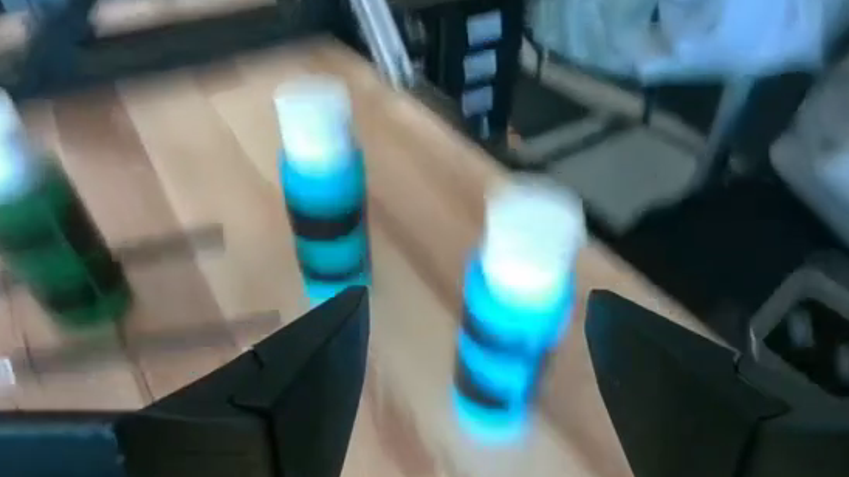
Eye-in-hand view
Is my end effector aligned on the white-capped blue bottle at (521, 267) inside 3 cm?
yes
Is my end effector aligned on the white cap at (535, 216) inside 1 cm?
no
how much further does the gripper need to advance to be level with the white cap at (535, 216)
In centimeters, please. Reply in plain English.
In the pointing direction, the distance still to close between the jaws and the white cap at (535, 216) is 3.4 cm.
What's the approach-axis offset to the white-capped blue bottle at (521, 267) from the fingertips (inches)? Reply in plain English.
Counting only the direction the gripper points, the white-capped blue bottle at (521, 267) is ahead of the jaw tips by 1.2 in.
